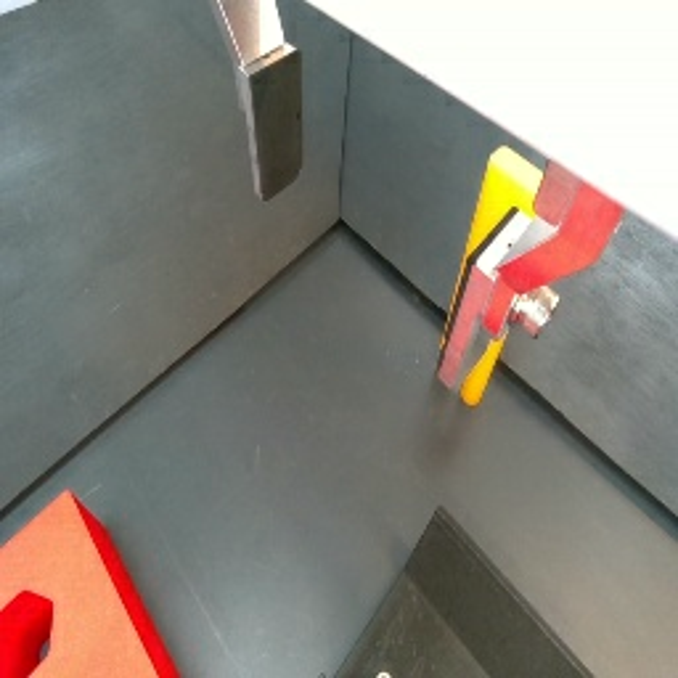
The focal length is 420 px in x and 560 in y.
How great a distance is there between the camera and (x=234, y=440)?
312mm

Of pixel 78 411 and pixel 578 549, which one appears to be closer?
pixel 578 549

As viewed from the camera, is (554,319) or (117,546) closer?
(117,546)

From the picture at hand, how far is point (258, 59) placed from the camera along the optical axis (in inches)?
5.01

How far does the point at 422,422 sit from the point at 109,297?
246 mm

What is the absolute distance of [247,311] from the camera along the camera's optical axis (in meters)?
0.369

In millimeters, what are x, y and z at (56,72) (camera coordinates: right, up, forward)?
(-190, 140, 284)

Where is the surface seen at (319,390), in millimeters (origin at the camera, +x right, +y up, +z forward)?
(-9, -29, 332)

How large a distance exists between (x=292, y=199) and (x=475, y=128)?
0.166 m

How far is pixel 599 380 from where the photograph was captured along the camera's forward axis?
29.8 centimetres

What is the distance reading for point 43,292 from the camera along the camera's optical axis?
28.5cm

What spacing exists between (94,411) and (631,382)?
1.270 ft

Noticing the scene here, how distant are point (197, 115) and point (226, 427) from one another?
0.191 metres

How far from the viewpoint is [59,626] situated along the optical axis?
0.686 feet

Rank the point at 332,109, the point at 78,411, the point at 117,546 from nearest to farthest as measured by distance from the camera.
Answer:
1. the point at 117,546
2. the point at 78,411
3. the point at 332,109

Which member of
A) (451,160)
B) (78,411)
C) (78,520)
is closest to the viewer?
(78,520)

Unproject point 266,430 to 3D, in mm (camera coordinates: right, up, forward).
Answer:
(-49, -50, 316)

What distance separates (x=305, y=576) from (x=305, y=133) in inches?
11.31

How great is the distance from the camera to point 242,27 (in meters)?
0.124

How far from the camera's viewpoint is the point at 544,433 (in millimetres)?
316

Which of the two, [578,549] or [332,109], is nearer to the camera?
[578,549]

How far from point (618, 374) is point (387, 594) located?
0.655ft

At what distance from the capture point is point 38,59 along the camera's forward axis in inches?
10.97
